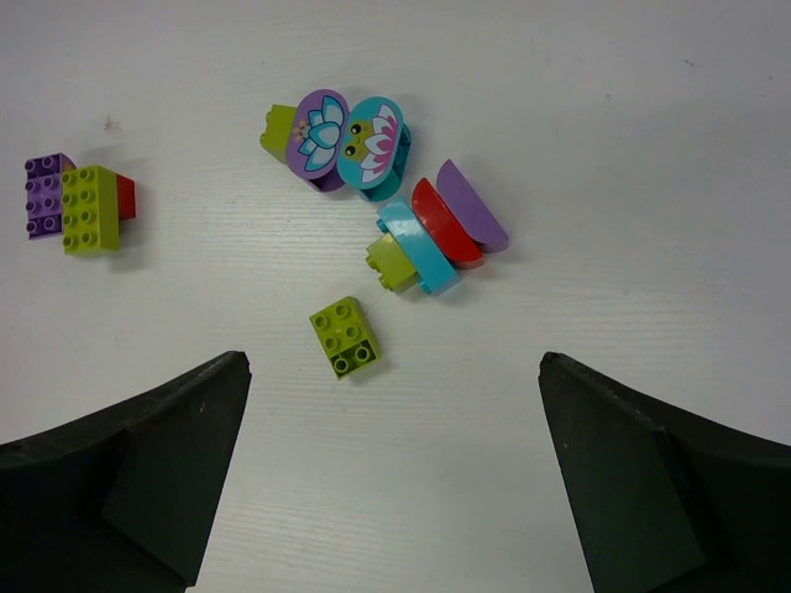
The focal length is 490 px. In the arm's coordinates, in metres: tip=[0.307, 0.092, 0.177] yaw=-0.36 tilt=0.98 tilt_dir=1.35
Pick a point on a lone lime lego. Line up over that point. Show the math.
Lone lime lego: pixel (345, 336)
Spot straight below the gripper: (451, 354)
Error right in the picture ≈ -0.067 m
Error up in the picture ≈ 0.012 m
Picture right, in the arm's axes = (cos(yaw), sin(yaw)) = (cos(-0.36), sin(-0.36)) = (0.936, -0.352)
Picture up, in the arm's axes = (-sin(yaw), cos(yaw)) = (0.352, 0.936)
Move = error right × picture right + error up × picture up = -0.067 × (0.936, -0.352) + 0.012 × (0.352, 0.936) = (-0.058, 0.035) m
New position = tip + move = (0.307, 0.092) + (-0.058, 0.035) = (0.249, 0.127) m
Distance to move = √((-0.058)² + 0.035²) = 0.068 m
Lined up before moving (within 0.02 m)? 0.068 ≥ 0.02, so no
